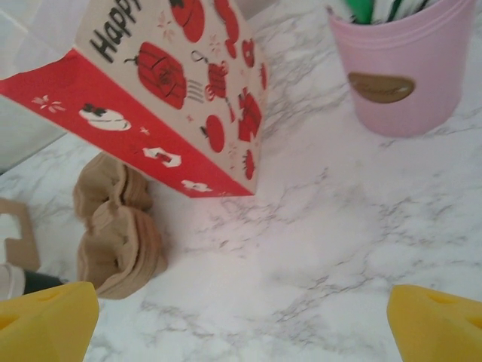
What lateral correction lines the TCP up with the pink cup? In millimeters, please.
I'd say 125 millimetres to the right.
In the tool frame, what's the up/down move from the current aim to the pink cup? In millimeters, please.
About 59 millimetres up.
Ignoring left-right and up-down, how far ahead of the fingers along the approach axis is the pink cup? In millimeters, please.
It's 178 millimetres.
